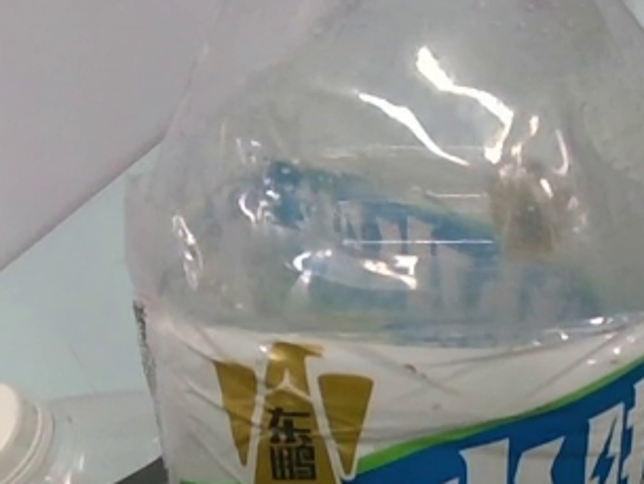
### Please tell me the depth of the spot at (49, 370) as seen from the camera.
64.5 cm

### Please tell me the depth of the spot at (125, 30) as seen from the camera.
69.4 cm

### How far does the camera sit from the spot at (188, 22)?
71.7 cm

### Give the 3D distance separating the spot at (13, 286) and the spot at (157, 104).
19.2 cm

### i need the depth for the spot at (106, 17)
68.3 cm

### Quick one: depth of the spot at (157, 104)?
74.1 cm

### Please report the distance between the lens and the spot at (142, 72).
72.0 cm

